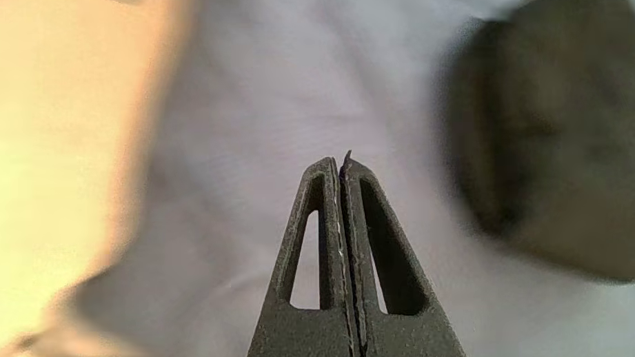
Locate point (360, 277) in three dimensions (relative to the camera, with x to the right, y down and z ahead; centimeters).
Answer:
(0.8, 1.9, 8.5)

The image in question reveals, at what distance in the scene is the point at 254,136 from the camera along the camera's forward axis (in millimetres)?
458

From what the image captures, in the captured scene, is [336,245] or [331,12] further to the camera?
[331,12]

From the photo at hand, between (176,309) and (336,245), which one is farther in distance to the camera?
(176,309)

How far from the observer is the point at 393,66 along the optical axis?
487mm

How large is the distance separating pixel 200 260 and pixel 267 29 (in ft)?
0.810

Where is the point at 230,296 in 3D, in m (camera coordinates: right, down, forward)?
(-0.080, 0.108, 0.403)

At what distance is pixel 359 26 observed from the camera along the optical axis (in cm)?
48.2

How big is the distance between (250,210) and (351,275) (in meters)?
0.352

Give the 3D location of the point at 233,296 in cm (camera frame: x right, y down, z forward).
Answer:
(-7.7, 10.8, 40.3)

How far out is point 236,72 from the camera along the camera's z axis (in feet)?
1.536

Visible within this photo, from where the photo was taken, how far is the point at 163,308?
40.9cm

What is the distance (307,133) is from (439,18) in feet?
0.666

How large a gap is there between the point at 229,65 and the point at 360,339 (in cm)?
43.4

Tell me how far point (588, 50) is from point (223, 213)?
413 millimetres

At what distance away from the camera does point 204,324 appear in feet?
1.331

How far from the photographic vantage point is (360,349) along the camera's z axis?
7.1cm

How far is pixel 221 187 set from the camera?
43.7 centimetres

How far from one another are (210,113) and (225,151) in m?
0.045

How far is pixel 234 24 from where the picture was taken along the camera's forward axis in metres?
0.475
